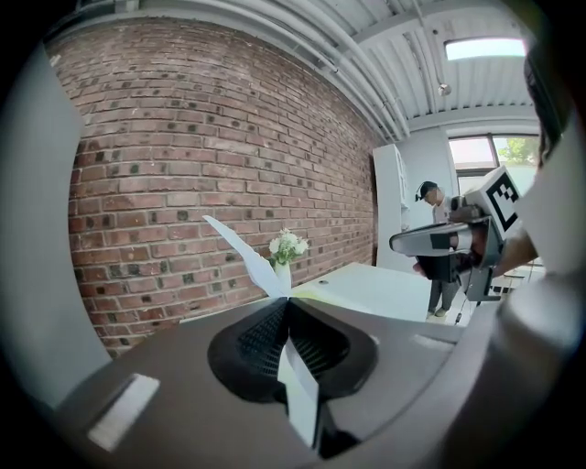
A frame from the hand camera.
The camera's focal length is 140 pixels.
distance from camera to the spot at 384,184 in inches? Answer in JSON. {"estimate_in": 49.9}
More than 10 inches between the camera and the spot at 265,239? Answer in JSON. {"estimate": true}
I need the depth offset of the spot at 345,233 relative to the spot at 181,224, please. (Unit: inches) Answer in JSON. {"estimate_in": 25.3}
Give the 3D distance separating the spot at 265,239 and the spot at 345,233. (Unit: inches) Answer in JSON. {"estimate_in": 27.4}
